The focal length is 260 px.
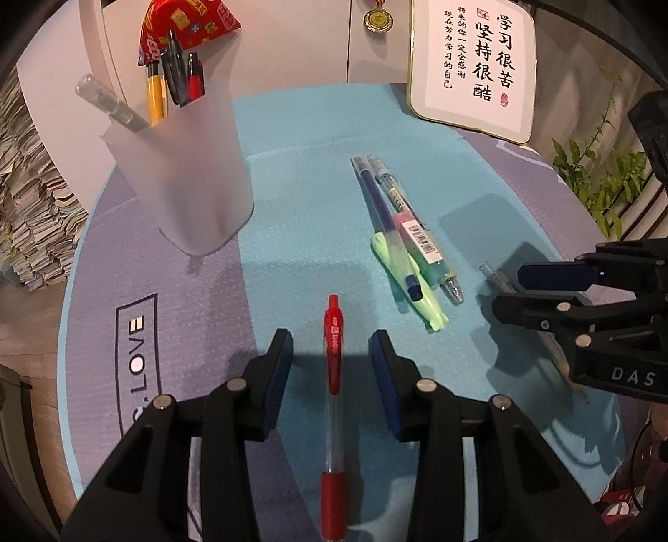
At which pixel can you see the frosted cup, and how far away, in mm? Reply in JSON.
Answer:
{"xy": [184, 184], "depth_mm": 109}

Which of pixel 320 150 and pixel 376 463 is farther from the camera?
pixel 320 150

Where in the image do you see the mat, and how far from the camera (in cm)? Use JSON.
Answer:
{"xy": [292, 200], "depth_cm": 18.1}

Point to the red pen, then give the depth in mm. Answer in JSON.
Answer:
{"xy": [333, 413], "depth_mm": 110}

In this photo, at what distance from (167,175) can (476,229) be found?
0.671 feet

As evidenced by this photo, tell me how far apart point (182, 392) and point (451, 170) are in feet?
0.884

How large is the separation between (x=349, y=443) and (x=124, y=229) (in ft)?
0.768

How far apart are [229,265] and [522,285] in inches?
7.82

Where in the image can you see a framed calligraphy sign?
(476, 67)

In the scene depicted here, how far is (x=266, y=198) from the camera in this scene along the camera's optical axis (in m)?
0.182

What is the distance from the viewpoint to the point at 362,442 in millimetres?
102

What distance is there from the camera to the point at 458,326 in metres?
0.134

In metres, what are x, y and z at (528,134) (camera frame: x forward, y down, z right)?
(0.248, -0.199, 0.276)

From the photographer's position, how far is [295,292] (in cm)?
14.3

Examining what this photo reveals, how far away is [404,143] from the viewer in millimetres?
229

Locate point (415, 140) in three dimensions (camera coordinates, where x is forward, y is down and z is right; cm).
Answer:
(23.3, -13.8, 8.4)

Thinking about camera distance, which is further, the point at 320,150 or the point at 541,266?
the point at 320,150

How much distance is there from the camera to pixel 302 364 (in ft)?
0.402

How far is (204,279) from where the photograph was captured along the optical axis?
0.478ft

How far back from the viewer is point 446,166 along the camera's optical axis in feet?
0.695

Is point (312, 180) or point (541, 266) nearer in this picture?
point (541, 266)
